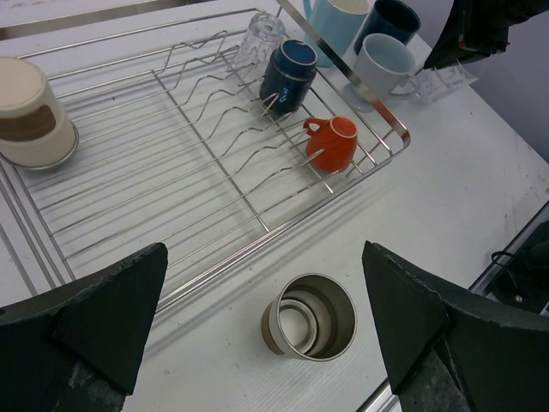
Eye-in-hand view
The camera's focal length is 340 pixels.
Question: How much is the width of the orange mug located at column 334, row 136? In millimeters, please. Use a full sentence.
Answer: The estimated width of the orange mug located at column 334, row 136 is 65 millimeters.

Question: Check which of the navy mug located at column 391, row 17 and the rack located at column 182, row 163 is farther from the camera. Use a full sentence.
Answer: In this photo, of the navy mug located at column 391, row 17 and the rack located at column 182, row 163, the more distant one is the navy mug.

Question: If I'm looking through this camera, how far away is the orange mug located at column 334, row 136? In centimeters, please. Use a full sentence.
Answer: From where the picture was taken, the orange mug located at column 334, row 136 is about 41.1 centimeters away.

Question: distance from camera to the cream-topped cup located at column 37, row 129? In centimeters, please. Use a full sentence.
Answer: From where the picture was taken, the cream-topped cup located at column 37, row 129 is about 30.5 centimeters away.

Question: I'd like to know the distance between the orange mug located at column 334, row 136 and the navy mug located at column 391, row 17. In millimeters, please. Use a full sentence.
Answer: The actual distance between the orange mug located at column 334, row 136 and the navy mug located at column 391, row 17 is close to 365 millimeters.

